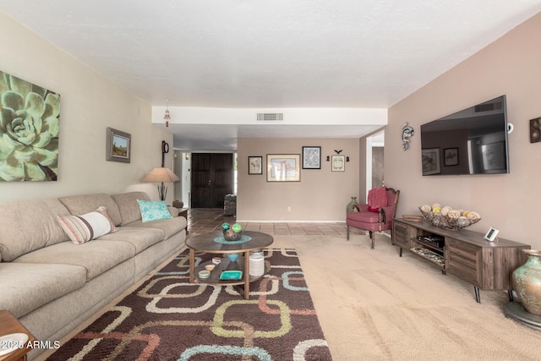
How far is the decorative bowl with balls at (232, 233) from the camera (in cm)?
251.8
